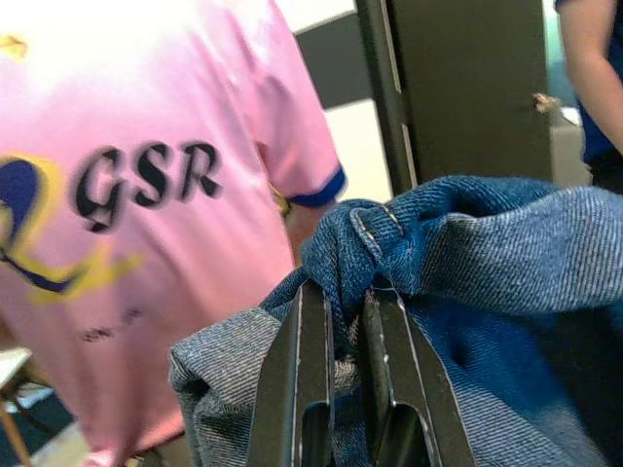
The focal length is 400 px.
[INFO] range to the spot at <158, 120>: 34cm
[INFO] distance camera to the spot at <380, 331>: 8cm
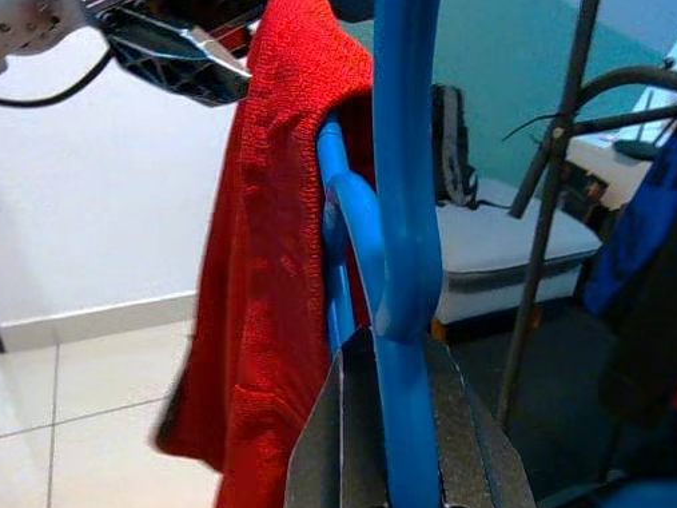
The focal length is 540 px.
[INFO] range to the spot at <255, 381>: 14cm
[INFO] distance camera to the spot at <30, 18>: 26cm
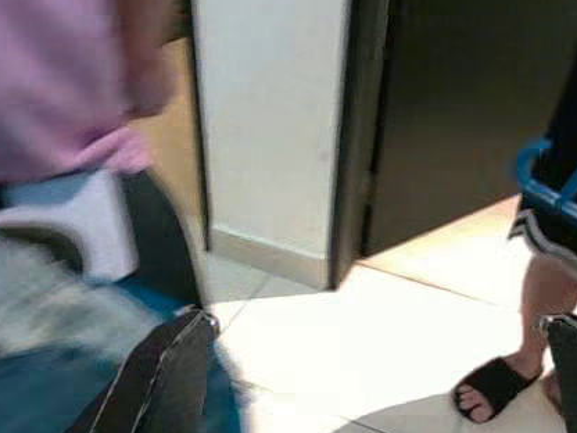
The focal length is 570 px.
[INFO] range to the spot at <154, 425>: 8cm
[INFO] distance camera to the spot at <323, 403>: 117cm
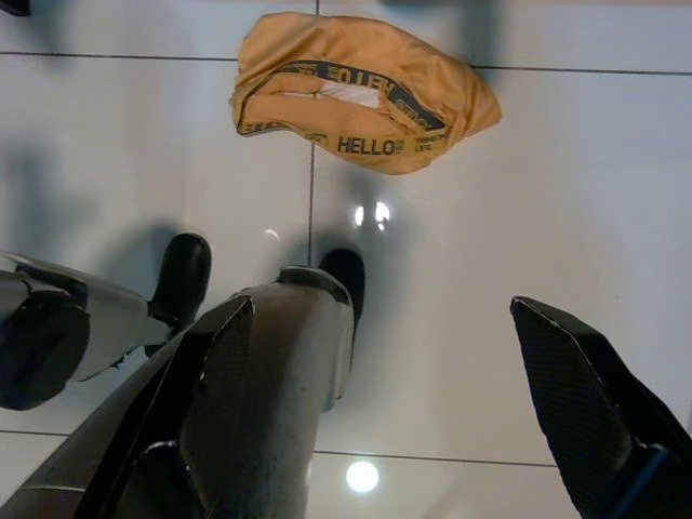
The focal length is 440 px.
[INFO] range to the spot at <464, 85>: 58cm
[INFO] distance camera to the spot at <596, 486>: 8cm
